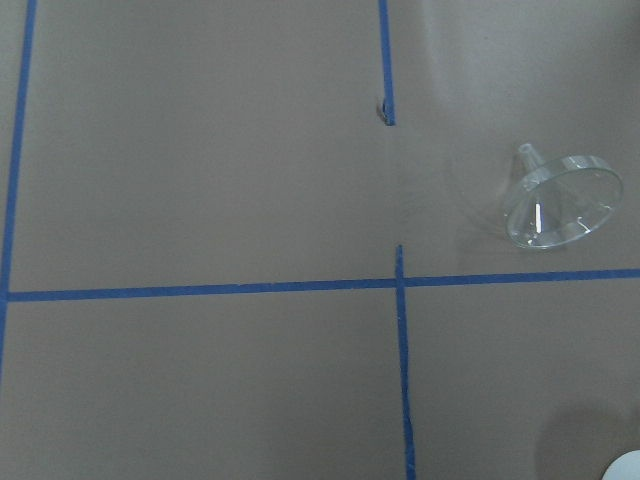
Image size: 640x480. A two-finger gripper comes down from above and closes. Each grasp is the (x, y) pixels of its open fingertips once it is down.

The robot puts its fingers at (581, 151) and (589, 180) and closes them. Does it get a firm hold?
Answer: Yes

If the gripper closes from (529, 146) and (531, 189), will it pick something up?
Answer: No

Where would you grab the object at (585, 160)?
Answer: [[567, 149], [575, 185]]

